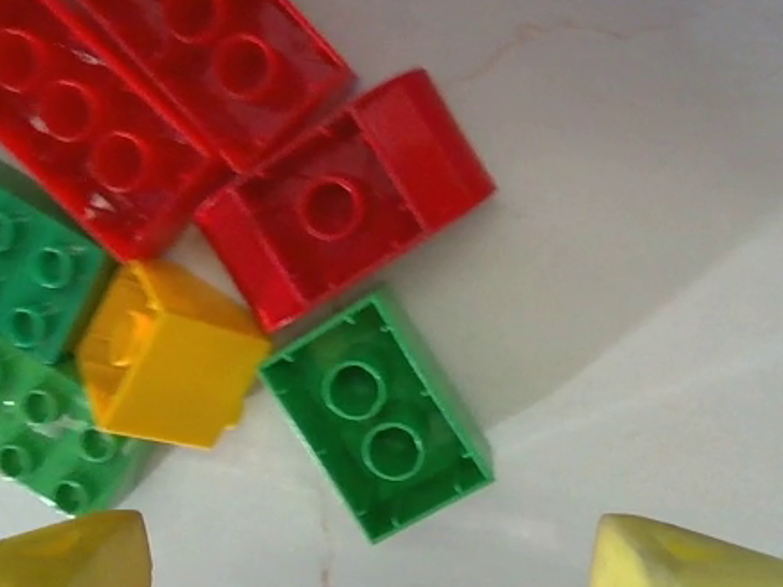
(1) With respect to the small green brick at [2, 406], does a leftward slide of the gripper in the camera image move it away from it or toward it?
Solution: toward it
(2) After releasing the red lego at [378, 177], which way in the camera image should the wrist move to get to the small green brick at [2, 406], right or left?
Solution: left
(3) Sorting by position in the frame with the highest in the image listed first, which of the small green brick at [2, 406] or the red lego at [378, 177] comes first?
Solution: the red lego
